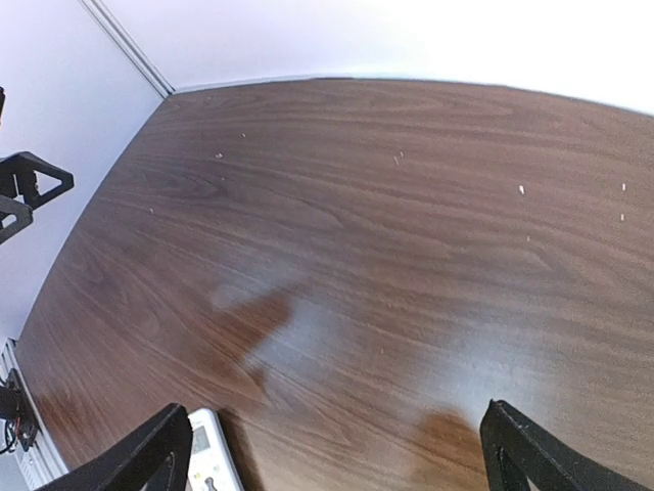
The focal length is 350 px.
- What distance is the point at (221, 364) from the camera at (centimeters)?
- 32.2 cm
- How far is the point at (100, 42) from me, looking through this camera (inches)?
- 23.3 in
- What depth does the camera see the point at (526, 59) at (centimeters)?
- 34.7 cm
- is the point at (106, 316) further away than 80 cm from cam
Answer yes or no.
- no
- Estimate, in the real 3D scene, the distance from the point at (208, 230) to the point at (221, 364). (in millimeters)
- 176 mm
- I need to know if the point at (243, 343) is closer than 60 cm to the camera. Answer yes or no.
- yes
